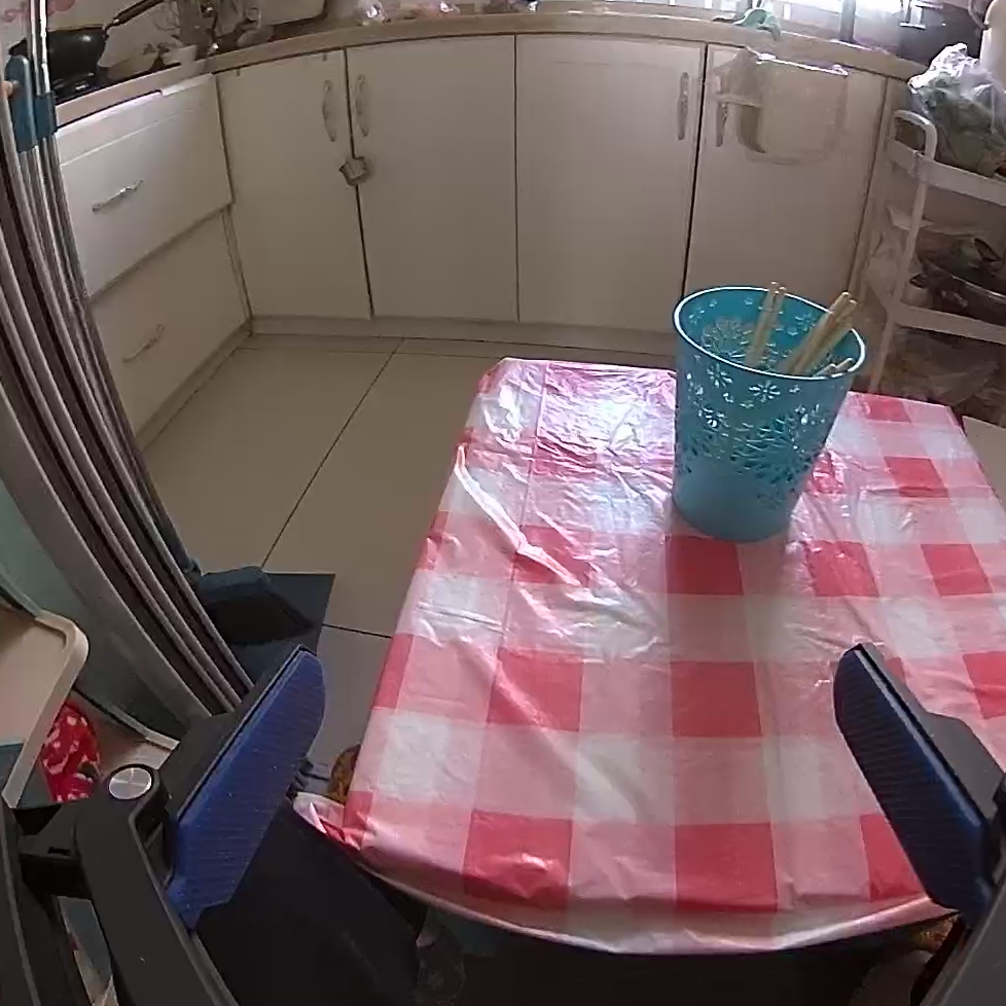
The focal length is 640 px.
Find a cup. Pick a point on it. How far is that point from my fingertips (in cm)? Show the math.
Where the fingertips would meet: pixel (574, 637), depth ~ 13.1 cm
Cup: pixel (760, 420), depth ~ 39.4 cm
Forward = object depth - fingertip depth = 39.4 - 13.1 = 26.3 cm
Right of the fingertips ~ 11.9 cm
Down from the fingertips ~ -6.8 cm
Straight-line distance = sqrt(forward**2 + right**2 + down**2) = sqrt(26.3**2 + 11.9**2 + (-6.8)**2) = 29.7 cm
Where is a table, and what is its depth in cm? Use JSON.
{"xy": [683, 710], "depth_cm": 36.5}
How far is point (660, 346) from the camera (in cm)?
145.5
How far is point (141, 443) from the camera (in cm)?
116.2
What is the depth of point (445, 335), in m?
1.505
